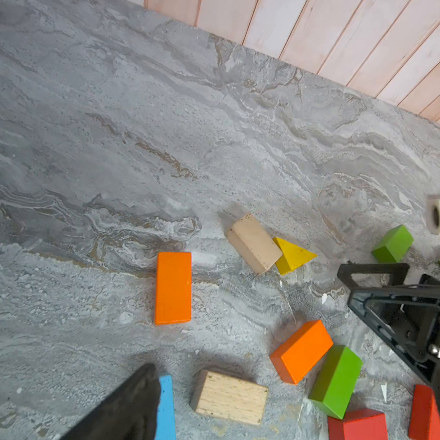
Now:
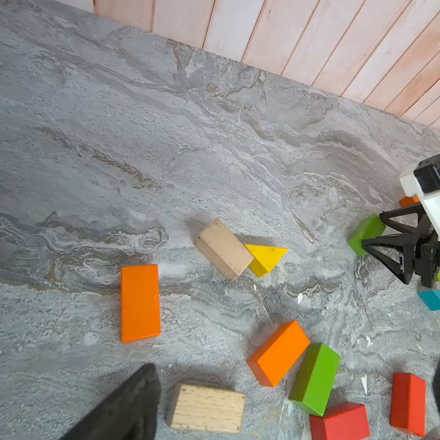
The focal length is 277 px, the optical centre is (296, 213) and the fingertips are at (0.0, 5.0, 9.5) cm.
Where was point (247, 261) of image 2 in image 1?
[276, 256]
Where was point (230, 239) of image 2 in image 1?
[260, 233]
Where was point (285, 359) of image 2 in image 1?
[308, 358]
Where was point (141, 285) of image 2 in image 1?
[175, 271]
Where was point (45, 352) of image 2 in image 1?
[84, 326]
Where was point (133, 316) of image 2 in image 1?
[166, 300]
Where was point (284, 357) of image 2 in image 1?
[307, 355]
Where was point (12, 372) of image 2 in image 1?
[55, 341]
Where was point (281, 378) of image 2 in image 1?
[302, 376]
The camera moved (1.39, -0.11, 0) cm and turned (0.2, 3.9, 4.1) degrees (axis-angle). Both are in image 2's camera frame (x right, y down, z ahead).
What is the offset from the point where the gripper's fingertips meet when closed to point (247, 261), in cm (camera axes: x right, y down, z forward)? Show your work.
In image 1: (276, 256)
Lens distortion: small
Corrected for the turn = (276, 256) rotated by (-0.2, -3.9, -4.1) degrees = (260, 259)
Shift in x = 260 − 247 = 13 px
Pixels from centre = 260 − 296 = -36 px
Depth = (focal length × move right − pixels from centre × move ahead) ÷ shift = (277 × 1.39 − (-36) × 0) ÷ 13 = (385.03 − 0) ÷ 13 = 385.03 ÷ 13 = 29.6 cm
Right of the camera ≈ -5.2 cm
Down from the camera ≈ 4.8 cm
Offset = (right, down, depth) − fingertips = (-5.2, 4.8, 29.6) − (0.0, 5.0, 9.5) = (-5.2, -0.2, 20.1) cm
Would closing now pinch that exact spot? no
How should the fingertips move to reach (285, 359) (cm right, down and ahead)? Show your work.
In image 1: (308, 358)
Lens distortion: small, but non-square pixels can throw off triangulation
Depth by eye ≈ 28.2 cm
Right of the camera ≈ -1.1 cm
Down from the camera ≈ 13.9 cm
Offset = (right, down, depth) − fingertips = (-1.1, 13.9, 28.2) − (0.0, 5.0, 9.5) = (-1.1, 8.9, 18.7) cm
Would closing now pinch that exact spot? no
